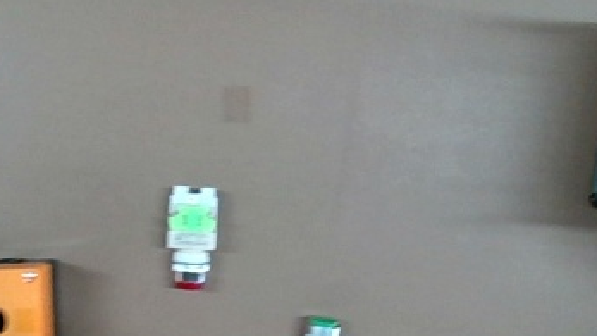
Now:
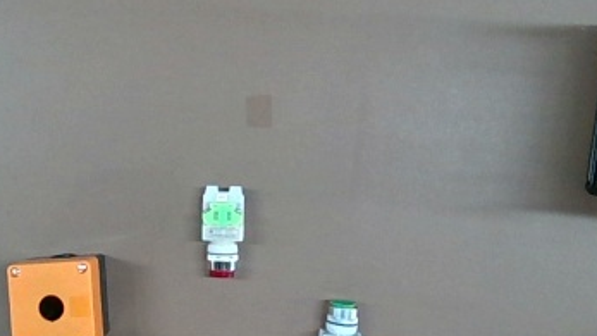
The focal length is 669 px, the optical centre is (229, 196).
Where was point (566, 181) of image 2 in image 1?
[570, 193]
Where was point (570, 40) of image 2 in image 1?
[579, 38]
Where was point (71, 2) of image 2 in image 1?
out of view
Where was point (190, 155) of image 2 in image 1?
[157, 151]
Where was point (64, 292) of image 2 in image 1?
[8, 303]
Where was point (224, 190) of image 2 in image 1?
[195, 191]
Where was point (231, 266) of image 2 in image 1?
[200, 277]
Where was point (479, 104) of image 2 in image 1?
[479, 105]
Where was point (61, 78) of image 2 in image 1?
[13, 58]
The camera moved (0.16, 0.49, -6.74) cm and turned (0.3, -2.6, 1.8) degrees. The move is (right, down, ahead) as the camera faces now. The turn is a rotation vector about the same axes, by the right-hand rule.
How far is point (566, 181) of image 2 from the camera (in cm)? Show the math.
Match in image 1: (570, 193)
Lens distortion: small
Corrected for the turn = (570, 193) rotated by (-0.3, 2.6, -1.8) degrees = (609, 185)
Parallax in x = 609 - 566 = 43 px
Pixels from centre = 609 - 229 = 380 px
Depth = (focal length * move right - pixels from centre * move ahead) / parallax = (669 * 0.16 - 380 * (-6.74)) / 43 = (107.04 - (-2561.2)) / 43 = 2668.24 / 43 = 62.1 cm
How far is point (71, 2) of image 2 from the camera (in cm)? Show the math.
Match in image 1: out of view, so can't triangulate
Depth: about 61.7 cm
